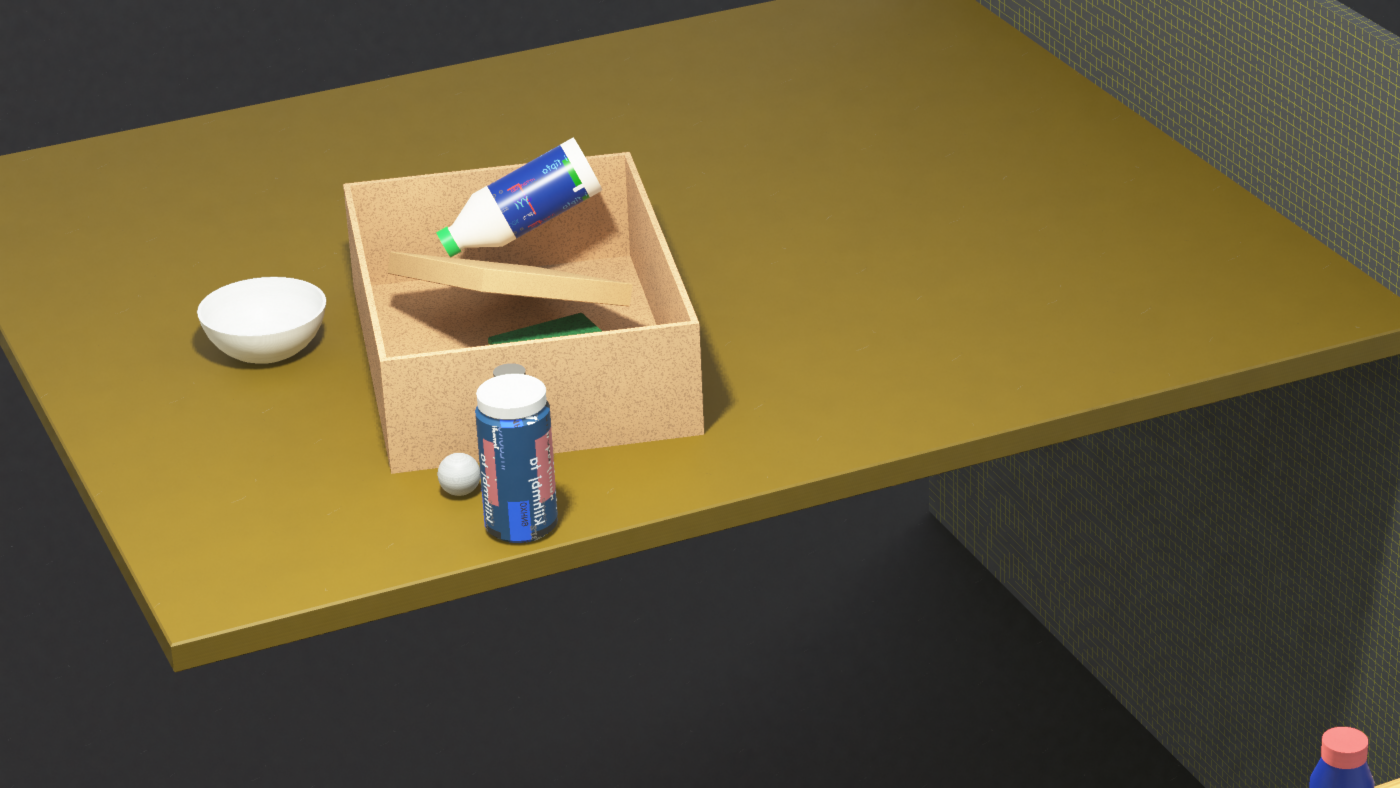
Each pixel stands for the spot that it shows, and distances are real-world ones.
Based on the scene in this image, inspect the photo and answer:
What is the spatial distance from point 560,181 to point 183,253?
1.526 ft

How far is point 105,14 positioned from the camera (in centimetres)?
626.4

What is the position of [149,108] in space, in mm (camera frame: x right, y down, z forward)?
(-1008, -523, 5848)

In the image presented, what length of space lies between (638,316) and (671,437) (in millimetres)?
253

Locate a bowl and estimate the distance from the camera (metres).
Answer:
[263, 318], 3.269 metres

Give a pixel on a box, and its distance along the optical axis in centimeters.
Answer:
(510,279), 308.9 centimeters

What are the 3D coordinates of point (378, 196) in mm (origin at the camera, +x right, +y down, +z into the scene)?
(-333, -204, 3304)

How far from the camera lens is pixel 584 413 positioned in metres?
3.016

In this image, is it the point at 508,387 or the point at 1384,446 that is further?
the point at 1384,446

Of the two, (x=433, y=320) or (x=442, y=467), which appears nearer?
(x=442, y=467)

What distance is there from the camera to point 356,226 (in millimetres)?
3206

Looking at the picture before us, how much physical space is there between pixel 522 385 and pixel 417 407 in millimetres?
169

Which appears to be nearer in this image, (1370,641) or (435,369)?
(435,369)

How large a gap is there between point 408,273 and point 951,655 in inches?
48.72

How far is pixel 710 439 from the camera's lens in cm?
304.2

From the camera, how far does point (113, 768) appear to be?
4017 millimetres

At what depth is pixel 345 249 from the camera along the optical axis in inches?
135.25

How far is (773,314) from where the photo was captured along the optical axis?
3.264 m

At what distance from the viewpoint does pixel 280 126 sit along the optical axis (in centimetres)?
373.0
